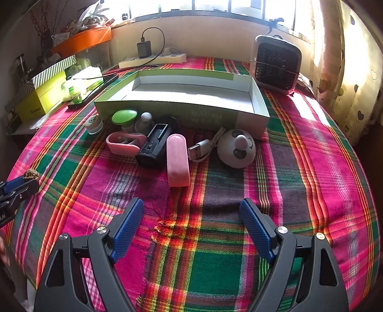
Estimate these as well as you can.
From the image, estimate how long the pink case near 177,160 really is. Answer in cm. About 4.9 centimetres
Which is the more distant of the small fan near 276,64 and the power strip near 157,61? The power strip
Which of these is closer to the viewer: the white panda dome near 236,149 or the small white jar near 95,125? The white panda dome
